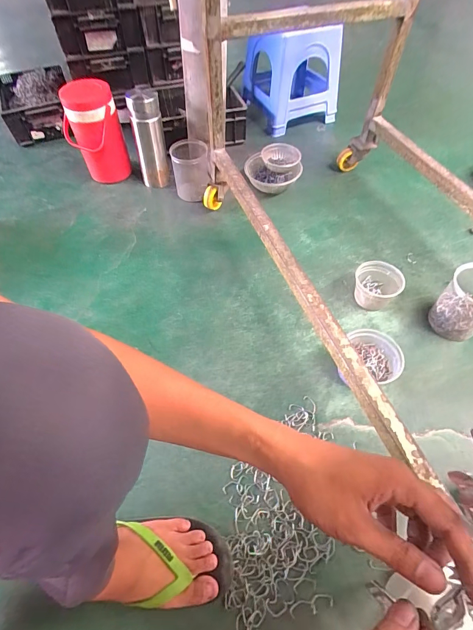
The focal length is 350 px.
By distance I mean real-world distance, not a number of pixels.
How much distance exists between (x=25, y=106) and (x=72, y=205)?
1.453ft

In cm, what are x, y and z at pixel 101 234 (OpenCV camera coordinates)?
(-37.0, -22.1, 95.5)

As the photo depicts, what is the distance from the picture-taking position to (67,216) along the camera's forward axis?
3.253ft

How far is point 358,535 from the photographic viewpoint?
24.4cm

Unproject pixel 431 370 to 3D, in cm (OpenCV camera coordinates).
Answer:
(40.0, 11.3, 71.2)

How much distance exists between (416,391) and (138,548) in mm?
560

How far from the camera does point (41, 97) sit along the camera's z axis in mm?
1172

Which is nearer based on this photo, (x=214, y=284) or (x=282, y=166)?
(x=214, y=284)

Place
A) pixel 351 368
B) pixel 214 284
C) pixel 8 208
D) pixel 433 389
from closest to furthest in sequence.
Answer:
pixel 351 368
pixel 433 389
pixel 214 284
pixel 8 208

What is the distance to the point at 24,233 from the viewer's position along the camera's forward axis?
37.32 inches

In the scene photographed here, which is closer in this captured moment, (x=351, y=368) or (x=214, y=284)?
(x=351, y=368)

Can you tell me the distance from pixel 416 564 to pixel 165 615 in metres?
0.433

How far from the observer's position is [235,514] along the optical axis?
1.854ft

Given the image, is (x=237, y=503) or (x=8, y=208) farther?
(x=8, y=208)

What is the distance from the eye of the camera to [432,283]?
84.8 cm

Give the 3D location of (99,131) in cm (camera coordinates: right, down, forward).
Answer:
(-35.4, -47.4, 89.7)

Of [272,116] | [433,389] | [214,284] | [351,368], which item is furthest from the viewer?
[272,116]

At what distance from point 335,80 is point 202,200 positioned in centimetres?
70.1

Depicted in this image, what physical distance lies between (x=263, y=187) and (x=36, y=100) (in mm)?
828

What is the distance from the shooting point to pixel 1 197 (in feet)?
3.369

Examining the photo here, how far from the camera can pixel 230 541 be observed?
1.784ft

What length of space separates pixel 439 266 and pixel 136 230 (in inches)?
31.40

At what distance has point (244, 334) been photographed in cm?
77.4
